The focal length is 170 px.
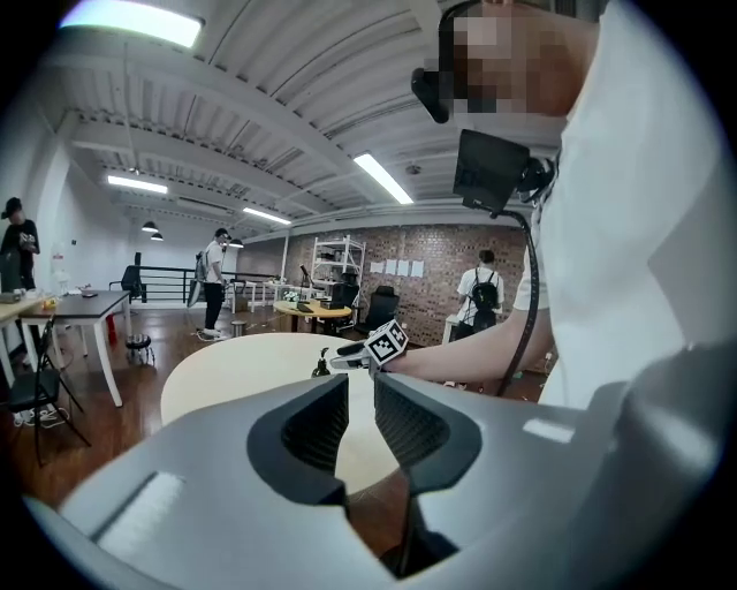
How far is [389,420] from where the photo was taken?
96 millimetres

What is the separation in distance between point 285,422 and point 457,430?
0.066m

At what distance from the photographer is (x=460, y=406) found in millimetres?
64

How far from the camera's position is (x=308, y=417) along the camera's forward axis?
6.9cm

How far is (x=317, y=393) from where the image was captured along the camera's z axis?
82mm

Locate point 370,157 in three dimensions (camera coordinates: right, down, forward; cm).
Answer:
(1.9, -87.2, 94.2)

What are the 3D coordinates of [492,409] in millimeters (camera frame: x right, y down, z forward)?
(53, 49, 56)

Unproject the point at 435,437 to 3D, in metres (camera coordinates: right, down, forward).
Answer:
(0.029, 0.061, 0.059)

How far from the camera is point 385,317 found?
1843 millimetres

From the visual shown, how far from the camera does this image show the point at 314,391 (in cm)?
8.3

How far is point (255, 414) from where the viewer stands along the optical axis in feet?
0.183

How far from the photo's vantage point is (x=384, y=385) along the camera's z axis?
0.100 metres

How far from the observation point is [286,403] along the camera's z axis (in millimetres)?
67
